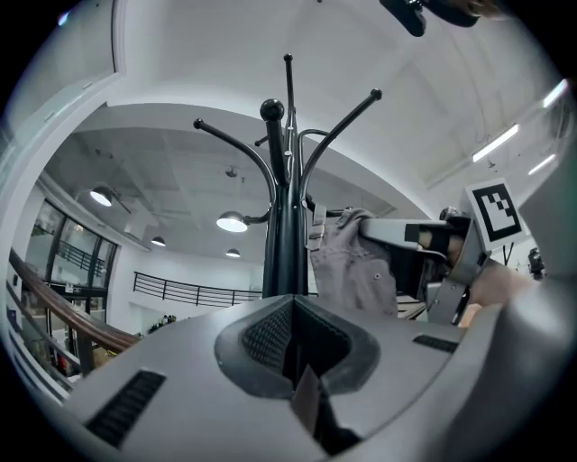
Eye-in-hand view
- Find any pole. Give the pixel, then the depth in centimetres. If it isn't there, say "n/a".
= [286, 235], 16.8 cm
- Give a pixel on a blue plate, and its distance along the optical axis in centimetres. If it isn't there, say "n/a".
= n/a
